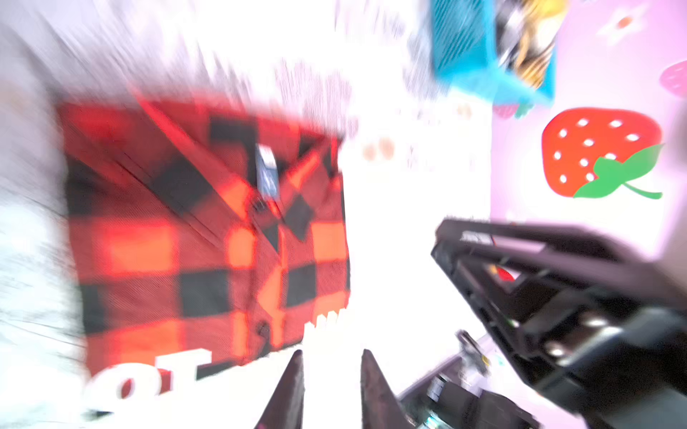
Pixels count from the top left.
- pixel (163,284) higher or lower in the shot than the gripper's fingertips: higher
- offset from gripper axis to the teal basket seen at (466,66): 8.0 inches to the right, 4.7 inches up
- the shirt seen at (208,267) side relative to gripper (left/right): left
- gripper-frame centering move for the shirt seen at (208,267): 4.3 inches to the left, 1.6 inches down
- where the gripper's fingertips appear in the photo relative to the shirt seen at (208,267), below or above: below
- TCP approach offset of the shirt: 4.3 inches
